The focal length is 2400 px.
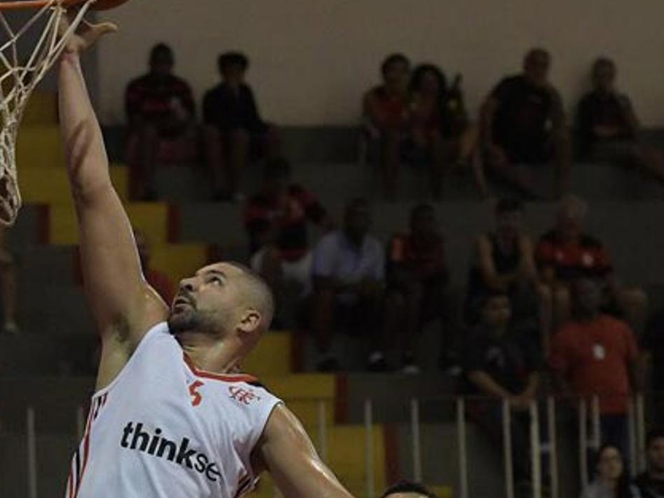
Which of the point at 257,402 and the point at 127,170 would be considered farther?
the point at 127,170

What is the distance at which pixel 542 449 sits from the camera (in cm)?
1456

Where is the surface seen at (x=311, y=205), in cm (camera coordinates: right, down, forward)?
(-14, -30, 1631)

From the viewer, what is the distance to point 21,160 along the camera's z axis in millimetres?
16997

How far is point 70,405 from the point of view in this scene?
14148mm

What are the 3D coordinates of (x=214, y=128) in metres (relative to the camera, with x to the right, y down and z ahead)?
(-0.82, -0.85, 16.78)

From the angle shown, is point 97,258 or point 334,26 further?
point 334,26

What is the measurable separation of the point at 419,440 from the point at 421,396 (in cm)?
78

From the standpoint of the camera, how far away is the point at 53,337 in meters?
14.8

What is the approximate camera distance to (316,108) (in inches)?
724

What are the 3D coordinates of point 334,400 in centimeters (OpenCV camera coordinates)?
(1, 96, 1514)

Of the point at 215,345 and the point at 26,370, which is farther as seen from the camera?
the point at 26,370

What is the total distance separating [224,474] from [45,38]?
5.19ft

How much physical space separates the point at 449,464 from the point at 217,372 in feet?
28.7

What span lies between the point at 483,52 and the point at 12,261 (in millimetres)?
5237

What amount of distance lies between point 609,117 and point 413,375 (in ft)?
11.9

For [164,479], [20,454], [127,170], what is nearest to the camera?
[164,479]

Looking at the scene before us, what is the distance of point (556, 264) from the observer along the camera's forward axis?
15.7 m

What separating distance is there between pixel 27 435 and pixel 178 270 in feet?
9.85

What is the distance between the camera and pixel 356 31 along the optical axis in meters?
18.6

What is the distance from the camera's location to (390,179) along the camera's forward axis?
17246 millimetres

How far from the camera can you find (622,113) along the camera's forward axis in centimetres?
1819

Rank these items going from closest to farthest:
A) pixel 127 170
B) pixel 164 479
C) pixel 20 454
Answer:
pixel 164 479 → pixel 20 454 → pixel 127 170
